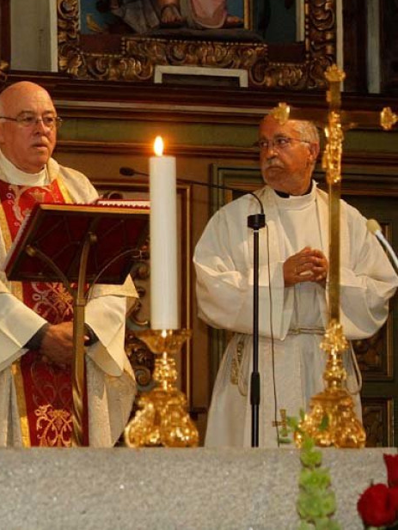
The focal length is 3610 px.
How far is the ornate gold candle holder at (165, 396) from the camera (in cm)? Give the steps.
Opposite edges: (162, 330), (163, 447)
True size: about 25.1 cm
Size in the image = sqrt((163 - 162)^2 + (447 - 330)^2) = 117 px
Distance = focal length * true size / size in the image = 3610 * 25.1 / 117 = 774.5 cm
